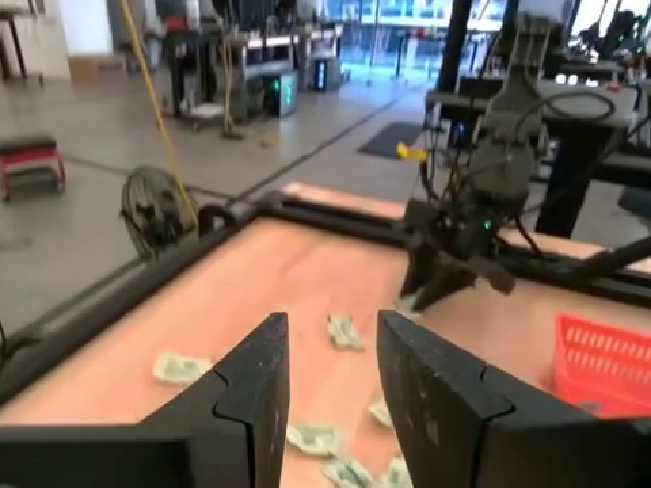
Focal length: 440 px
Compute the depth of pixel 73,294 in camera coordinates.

~191 cm

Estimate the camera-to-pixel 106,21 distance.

~546 cm

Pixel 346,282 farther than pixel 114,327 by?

~13 cm

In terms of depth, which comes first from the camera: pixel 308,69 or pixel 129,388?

Pixel 129,388

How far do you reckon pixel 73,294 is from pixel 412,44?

~497 cm

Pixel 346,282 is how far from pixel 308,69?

~544 cm

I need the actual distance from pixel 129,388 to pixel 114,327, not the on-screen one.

~10 cm

